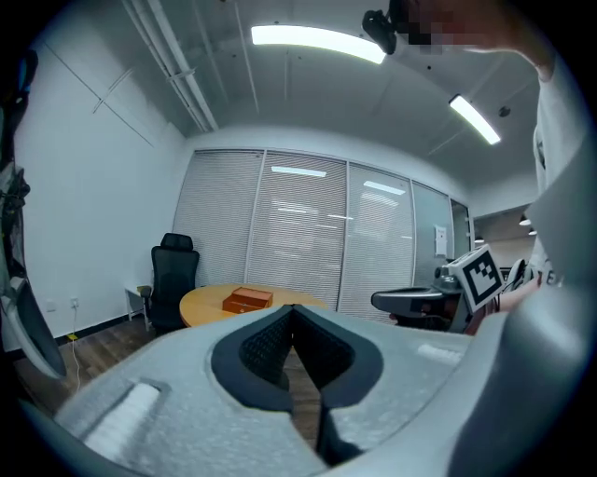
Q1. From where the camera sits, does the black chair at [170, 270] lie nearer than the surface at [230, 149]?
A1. Yes

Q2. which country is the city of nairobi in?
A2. nairobi is in kenya.

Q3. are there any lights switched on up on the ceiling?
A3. yes, there are bright lights on the ceiling.

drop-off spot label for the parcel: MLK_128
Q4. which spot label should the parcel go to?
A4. the parcel should go to MLK_128.

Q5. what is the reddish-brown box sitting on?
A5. the reddish-brown box is on the round table.

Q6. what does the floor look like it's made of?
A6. dark wood or wood-look planks

